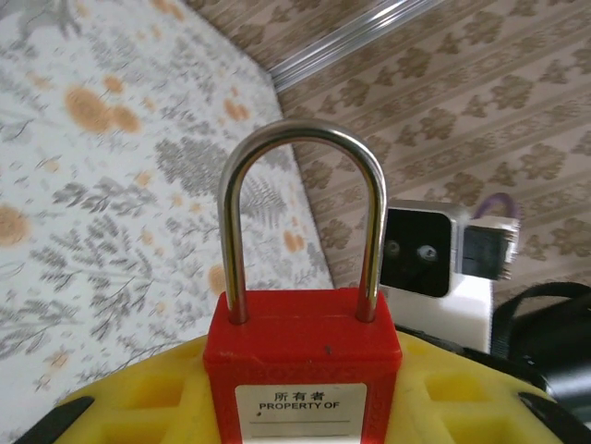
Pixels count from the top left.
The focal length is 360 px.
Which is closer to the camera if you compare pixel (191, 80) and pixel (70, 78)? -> Pixel (70, 78)
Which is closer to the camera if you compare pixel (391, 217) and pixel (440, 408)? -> Pixel (440, 408)
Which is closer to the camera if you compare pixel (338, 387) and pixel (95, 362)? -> Pixel (338, 387)
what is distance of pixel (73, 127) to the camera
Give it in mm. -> Approximately 313mm
